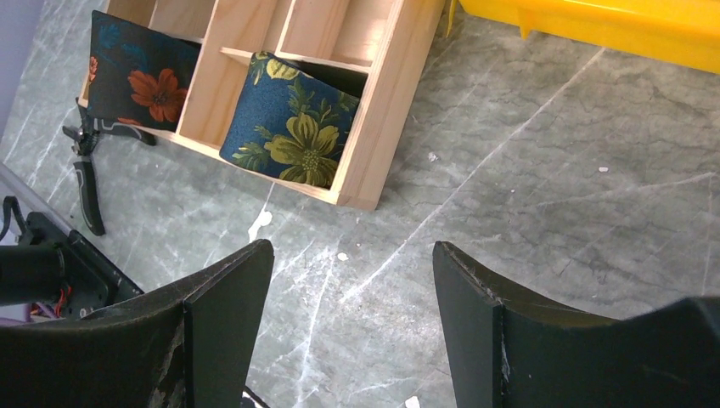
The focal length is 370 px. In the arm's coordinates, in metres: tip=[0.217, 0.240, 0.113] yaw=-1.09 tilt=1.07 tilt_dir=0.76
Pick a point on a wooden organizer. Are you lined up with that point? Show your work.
Wooden organizer: pixel (366, 37)
Going straight down, the gripper lands at: (432, 250)
Offset right in the image ≈ -0.044 m
Offset up in the image ≈ 0.157 m
Image right, in the arm's axes = (cos(yaw), sin(yaw)) = (cos(-1.09), sin(-1.09)) = (0.462, -0.887)
Image up, in the arm's axes = (-sin(yaw), cos(yaw)) = (0.887, 0.462)
Move = offset right × image right + offset up × image up = -0.044 × (0.462, -0.887) + 0.157 × (0.887, 0.462) = (0.119, 0.112) m
Target = tip + move = (0.217, 0.240) + (0.119, 0.112) = (0.336, 0.352) m
Distance to move = √(0.119² + 0.112²) = 0.163 m
Lined up (within 0.02 m)? 0.163 ≥ 0.02, so no
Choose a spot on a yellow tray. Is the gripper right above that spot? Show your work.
Yellow tray: pixel (666, 30)
Going straight down, the gripper lands at: (432, 250)
Offset right in the image ≈ 0.119 m
Offset up in the image ≈ 0.087 m
Image right, in the arm's axes = (cos(yaw), sin(yaw)) = (cos(-1.09), sin(-1.09)) = (0.462, -0.887)
Image up, in the arm's axes = (-sin(yaw), cos(yaw)) = (0.887, 0.462)
Move = offset right × image right + offset up × image up = 0.119 × (0.462, -0.887) + 0.087 × (0.887, 0.462) = (0.132, -0.065) m
Target = tip + move = (0.217, 0.240) + (0.132, -0.065) = (0.349, 0.175) m
Distance to move = √(0.132² + (-0.065)²) = 0.147 m
Lined up (within 0.02 m)? 0.147 ≥ 0.02, so no
